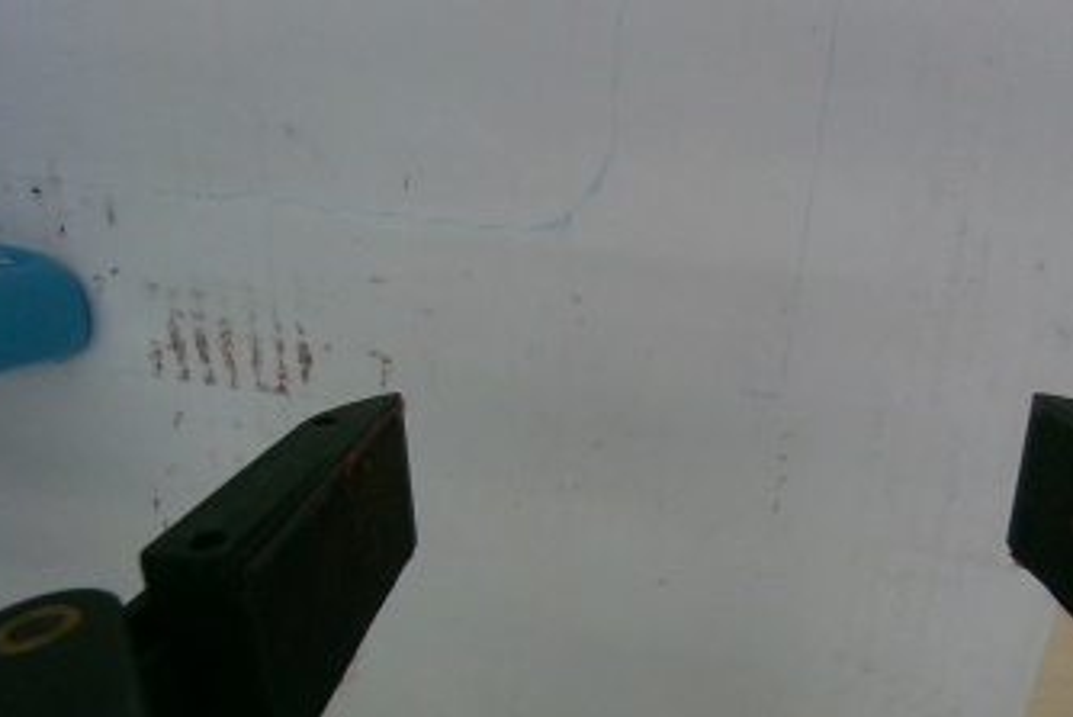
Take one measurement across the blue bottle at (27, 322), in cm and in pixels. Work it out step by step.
Actual size: about 4.4 cm
Edge pixels: (27, 252), (27, 364)
Size in pixels = 364 - 252 = 112 px
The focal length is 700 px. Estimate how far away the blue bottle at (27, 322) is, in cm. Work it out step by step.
Distance from the camera = focal length * actual size / size in pixels = 700 * 4.4 / 112 = 27.5 cm
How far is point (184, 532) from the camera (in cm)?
6.3
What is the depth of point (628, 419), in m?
0.26
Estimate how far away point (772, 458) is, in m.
0.26
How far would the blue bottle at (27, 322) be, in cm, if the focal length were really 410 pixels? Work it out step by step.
Distance from the camera = focal length * actual size / size in pixels = 410 * 4.4 / 112 = 16.1 cm
